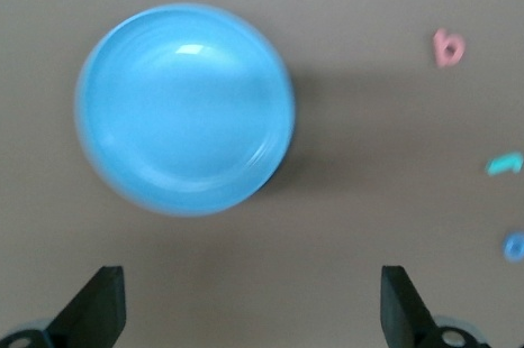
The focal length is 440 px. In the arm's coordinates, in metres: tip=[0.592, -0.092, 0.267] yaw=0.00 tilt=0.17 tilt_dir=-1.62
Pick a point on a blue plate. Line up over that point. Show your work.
Blue plate: at (186, 104)
Going straight down, the gripper lands at: (272, 105)
Error right in the picture: about -0.083 m
Error up in the picture: about 0.000 m
Picture right, in the arm's axes = (cos(yaw), sin(yaw)) = (cos(0.00), sin(0.00)) = (1.000, 0.000)
Picture up, in the arm's axes = (-sin(yaw), cos(yaw)) = (0.000, 1.000)
Move = error right * picture right + error up * picture up = -0.083 * (1.000, 0.000) + 0.000 * (0.000, 1.000) = (-0.083, 0.000) m
New position = tip + move = (0.592, -0.092) + (-0.083, 0.000) = (0.509, -0.092) m
Length of the move = sqrt((-0.083)^2 + 0.000^2) = 0.083 m
Lined up already (within 0.02 m)? 0.083 >= 0.02, so no
